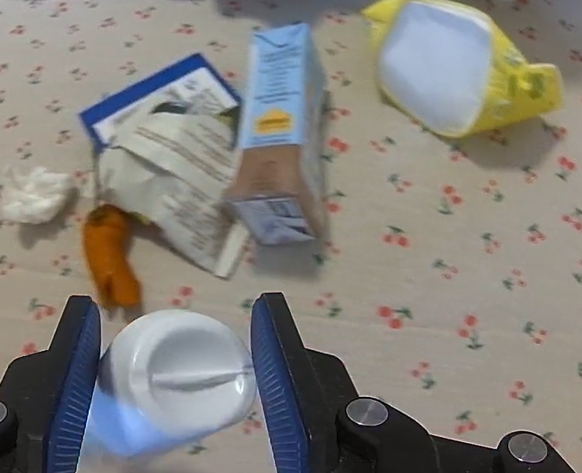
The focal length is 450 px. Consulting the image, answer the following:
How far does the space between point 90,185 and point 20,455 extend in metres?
0.254

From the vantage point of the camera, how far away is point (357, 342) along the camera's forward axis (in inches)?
10.08

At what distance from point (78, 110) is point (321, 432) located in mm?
308

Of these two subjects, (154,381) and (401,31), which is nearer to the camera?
(154,381)

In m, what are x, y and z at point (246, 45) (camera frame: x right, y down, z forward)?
(-0.028, -0.134, 0.346)

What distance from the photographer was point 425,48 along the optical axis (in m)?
0.283

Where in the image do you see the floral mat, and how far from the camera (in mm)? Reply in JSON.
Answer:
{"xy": [467, 330], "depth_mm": 256}

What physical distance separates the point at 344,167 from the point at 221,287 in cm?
10.0

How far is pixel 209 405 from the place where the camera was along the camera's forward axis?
0.361 ft

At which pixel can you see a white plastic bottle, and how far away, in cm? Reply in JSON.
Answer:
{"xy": [175, 374], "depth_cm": 10.9}

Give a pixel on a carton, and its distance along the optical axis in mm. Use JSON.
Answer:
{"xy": [281, 139], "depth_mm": 251}

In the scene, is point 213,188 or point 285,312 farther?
point 213,188

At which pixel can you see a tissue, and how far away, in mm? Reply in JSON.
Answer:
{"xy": [36, 190], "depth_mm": 283}

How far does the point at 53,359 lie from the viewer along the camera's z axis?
0.088 meters

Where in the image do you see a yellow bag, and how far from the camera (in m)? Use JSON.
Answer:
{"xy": [460, 66], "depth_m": 0.274}

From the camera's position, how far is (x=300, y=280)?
27.2 cm

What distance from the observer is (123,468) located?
0.746ft

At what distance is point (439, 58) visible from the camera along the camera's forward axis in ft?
0.919

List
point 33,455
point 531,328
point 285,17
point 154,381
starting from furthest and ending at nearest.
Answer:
point 285,17, point 531,328, point 154,381, point 33,455

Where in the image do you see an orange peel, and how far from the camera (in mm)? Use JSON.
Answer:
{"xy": [112, 254], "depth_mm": 265}

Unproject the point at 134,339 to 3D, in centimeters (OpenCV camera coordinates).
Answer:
(-3.3, 2.3, 10.7)

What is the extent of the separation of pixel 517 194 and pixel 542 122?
0.198 feet

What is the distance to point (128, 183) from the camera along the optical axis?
26.8 cm
